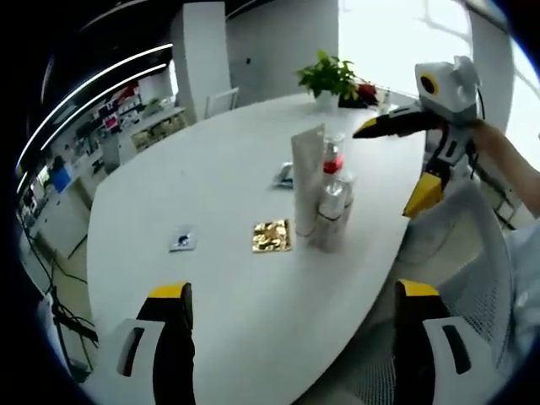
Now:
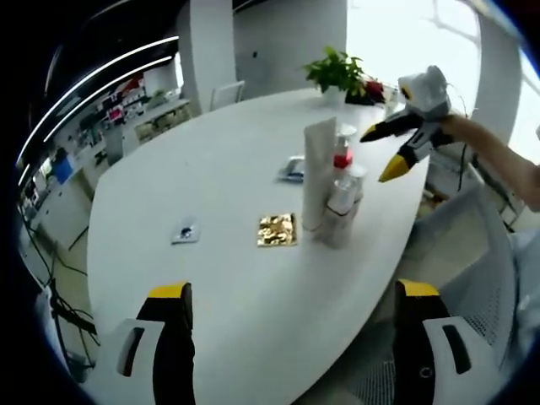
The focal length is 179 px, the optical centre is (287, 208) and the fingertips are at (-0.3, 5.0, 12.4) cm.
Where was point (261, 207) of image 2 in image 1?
[256, 214]
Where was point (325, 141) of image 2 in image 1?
[313, 148]
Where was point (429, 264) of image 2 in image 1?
[424, 264]
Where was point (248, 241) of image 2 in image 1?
[244, 247]
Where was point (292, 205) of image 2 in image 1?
[286, 211]
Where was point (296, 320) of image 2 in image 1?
[292, 323]
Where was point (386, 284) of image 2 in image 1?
[380, 286]
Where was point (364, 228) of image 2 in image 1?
[357, 231]
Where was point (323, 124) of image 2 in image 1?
[310, 132]
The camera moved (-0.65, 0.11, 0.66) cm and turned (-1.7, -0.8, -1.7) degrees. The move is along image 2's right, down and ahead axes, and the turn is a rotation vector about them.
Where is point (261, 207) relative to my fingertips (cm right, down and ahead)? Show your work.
In image 1: (256, 214)
Lens distortion: small
Corrected for the turn = (256, 214) rotated by (1.7, 0.8, 1.7) degrees = (258, 208)
Disparity in x = 258 − 261 = -3 px, too small to triangulate
Estimated depth ≈ 33.6 cm
Right of the camera ≈ -4.9 cm
Down from the camera ≈ 0.0 cm
Offset = (right, down, depth) − fingertips = (-4.9, 0.0, 33.6) − (-0.3, 5.0, 12.4) = (-4.6, -5.0, 21.2) cm
Between the fingers? no
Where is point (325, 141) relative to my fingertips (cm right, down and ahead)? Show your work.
In image 1: (313, 148)
Lens distortion: small
Corrected for the turn = (313, 148) rotated by (1.7, 0.8, 1.7) degrees = (318, 143)
Disparity in x = 318 − 325 = -7 px, too small to triangulate
Estimated depth ≈ 17.2 cm
Right of the camera ≈ 3.9 cm
Down from the camera ≈ -6.8 cm
Offset = (right, down, depth) − fingertips = (3.9, -6.8, 17.2) − (-0.3, 5.0, 12.4) = (4.2, -11.8, 4.8) cm
Between the fingers? no
